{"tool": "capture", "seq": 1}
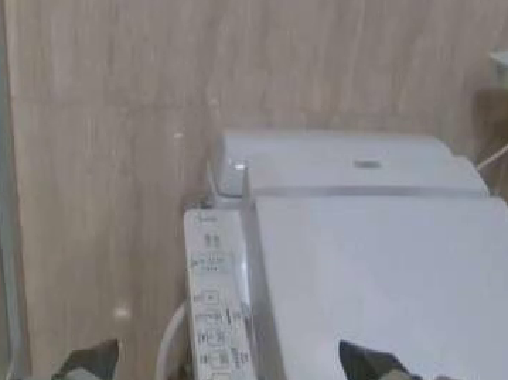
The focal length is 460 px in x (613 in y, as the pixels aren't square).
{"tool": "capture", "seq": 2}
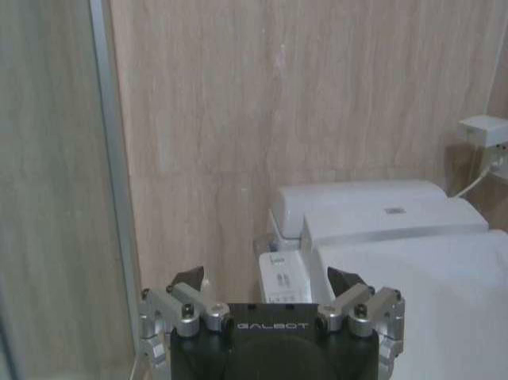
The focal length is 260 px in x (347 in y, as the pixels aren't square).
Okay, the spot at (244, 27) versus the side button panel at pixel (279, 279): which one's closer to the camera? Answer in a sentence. The side button panel at pixel (279, 279) is nearer the lens.
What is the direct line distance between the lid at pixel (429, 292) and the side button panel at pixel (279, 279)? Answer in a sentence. It comes to 0.250 meters.
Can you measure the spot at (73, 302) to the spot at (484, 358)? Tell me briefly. Around 0.917 meters, point to point.
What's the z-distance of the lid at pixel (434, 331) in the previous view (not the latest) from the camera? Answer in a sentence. It's 0.565 meters away.
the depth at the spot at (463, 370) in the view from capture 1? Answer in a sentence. Its depth is about 0.538 meters.
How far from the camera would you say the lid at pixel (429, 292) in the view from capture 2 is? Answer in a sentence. I'd say 0.417 meters.
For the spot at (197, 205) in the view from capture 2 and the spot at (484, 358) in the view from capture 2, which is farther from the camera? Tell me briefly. Farther: the spot at (197, 205) in the view from capture 2
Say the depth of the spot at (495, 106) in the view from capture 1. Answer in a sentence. It's 1.061 meters away.
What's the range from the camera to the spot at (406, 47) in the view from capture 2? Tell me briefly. Roughly 0.714 meters from the viewpoint.
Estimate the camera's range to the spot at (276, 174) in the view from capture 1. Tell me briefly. Around 0.697 meters.
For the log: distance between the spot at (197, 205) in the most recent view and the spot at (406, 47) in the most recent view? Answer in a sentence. They're about 0.670 meters apart.
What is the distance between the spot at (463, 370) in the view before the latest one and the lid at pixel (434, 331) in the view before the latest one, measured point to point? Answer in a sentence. I'd say 0.044 meters.
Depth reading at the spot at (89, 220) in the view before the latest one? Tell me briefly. 0.907 meters, roughly.
